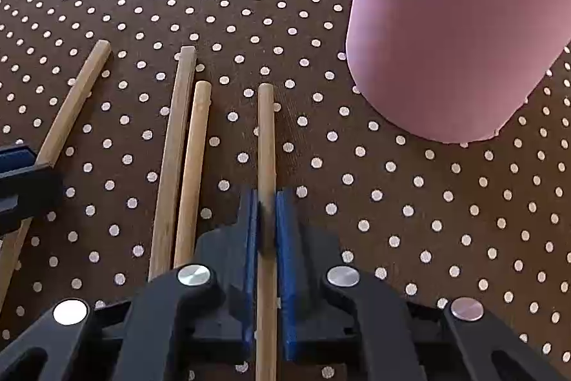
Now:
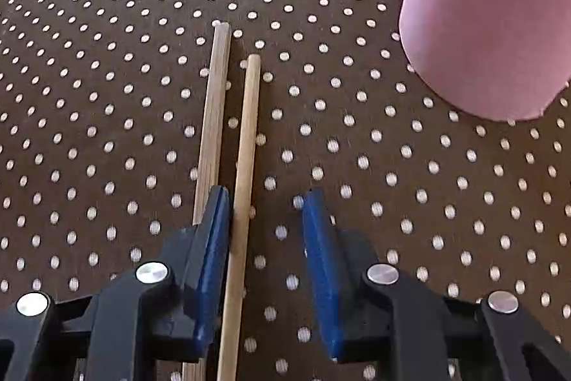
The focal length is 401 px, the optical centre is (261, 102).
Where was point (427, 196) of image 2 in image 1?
[369, 226]
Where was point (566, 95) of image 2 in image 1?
[525, 112]
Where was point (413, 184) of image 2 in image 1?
[354, 213]
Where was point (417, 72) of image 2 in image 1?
[362, 94]
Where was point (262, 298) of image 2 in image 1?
hidden
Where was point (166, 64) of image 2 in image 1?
[107, 89]
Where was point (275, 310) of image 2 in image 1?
hidden
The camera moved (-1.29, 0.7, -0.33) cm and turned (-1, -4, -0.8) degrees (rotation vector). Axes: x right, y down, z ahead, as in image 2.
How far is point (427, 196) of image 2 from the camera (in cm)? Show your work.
Match in image 1: (369, 226)
Lens distortion: too large to triangulate
Depth by eye ≈ 12.5 cm
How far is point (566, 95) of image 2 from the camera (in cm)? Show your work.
Match in image 1: (525, 112)
Lens distortion: too large to triangulate
Depth by eye ≈ 13.9 cm
